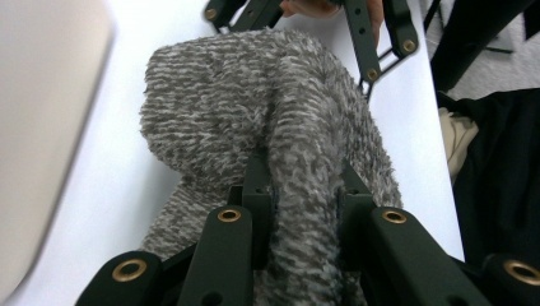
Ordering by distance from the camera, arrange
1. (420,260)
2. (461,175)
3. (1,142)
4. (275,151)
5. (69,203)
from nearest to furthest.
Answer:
(420,260) → (275,151) → (1,142) → (69,203) → (461,175)

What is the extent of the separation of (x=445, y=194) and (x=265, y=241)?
0.188 m

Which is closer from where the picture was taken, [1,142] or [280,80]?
[280,80]

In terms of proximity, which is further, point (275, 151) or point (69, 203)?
point (69, 203)

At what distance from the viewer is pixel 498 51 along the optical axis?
117.7cm

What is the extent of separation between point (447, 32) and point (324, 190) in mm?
447

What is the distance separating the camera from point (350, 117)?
3.73 inches

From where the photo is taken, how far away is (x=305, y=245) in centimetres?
7.0

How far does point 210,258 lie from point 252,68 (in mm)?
65

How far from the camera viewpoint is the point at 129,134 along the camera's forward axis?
8.38 inches

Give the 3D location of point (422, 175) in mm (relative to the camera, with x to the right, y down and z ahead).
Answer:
(118, 17, 213)

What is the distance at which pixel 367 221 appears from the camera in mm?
71

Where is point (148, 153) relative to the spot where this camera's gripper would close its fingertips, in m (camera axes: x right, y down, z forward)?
(-0.101, -0.007, 0.094)

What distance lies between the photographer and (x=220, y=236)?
0.063m

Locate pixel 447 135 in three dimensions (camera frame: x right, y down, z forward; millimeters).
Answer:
(225, -22, 348)

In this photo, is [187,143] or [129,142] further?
[129,142]

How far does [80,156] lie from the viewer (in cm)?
20.4

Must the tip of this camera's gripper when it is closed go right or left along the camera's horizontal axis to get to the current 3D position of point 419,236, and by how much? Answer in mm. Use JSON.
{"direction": "right", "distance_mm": 24}

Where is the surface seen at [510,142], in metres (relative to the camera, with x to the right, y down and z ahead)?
(0.251, -0.012, 0.286)

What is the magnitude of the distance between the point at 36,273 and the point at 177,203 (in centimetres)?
13.2

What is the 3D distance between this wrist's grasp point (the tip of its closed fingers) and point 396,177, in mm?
131

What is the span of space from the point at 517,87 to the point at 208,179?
146.5 cm

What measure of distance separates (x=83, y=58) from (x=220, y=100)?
169mm

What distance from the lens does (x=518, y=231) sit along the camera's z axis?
0.777ft

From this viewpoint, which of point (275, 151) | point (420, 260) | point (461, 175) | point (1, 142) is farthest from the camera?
point (461, 175)

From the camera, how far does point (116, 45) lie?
24.5cm

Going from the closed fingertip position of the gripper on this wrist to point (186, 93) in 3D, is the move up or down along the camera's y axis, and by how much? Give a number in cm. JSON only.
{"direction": "up", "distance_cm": 2.9}
